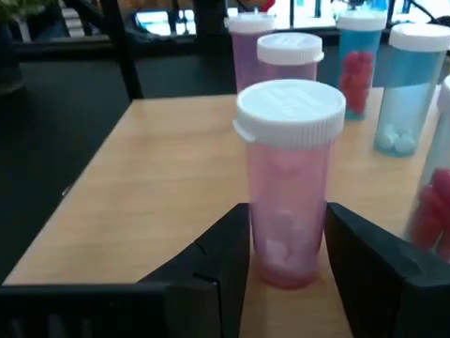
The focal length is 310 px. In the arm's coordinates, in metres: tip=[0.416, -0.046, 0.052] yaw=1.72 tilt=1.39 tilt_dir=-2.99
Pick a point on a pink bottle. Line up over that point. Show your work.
Pink bottle: pixel (289, 178)
Going straight down, the gripper lands at: (295, 218)
Error right in the image ≈ -0.004 m
Error up in the image ≈ -0.021 m (measured parallel to the ground, though from here the point appears above the landing spot)
Image right, in the arm's axes = (cos(yaw), sin(yaw)) = (cos(1.72), sin(1.72)) = (-0.149, 0.989)
Image up, in the arm's axes = (-sin(yaw), cos(yaw)) = (-0.989, -0.149)
Move = error right × image right + error up × image up = -0.004 × (-0.149, 0.989) + (-0.021) × (-0.989, -0.149) = (0.021, -0.001) m
New position = tip + move = (0.416, -0.046) + (0.021, -0.001) = (0.437, -0.047) m
Length of the move = √(0.021² + (-0.001)²) = 0.021 m
Lined up before moving (within 0.02 m)? 0.021 ≥ 0.02, so no
